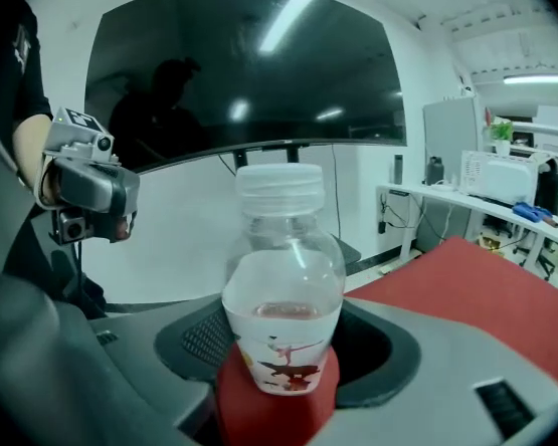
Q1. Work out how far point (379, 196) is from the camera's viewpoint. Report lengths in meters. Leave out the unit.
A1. 1.040

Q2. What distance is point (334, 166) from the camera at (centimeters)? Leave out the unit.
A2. 89.6

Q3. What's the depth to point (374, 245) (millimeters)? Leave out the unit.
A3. 1177

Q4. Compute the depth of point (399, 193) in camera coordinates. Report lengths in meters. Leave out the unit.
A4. 0.828

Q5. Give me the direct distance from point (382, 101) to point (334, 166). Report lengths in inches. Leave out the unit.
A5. 18.9

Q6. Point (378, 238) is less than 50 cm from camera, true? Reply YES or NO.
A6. NO.

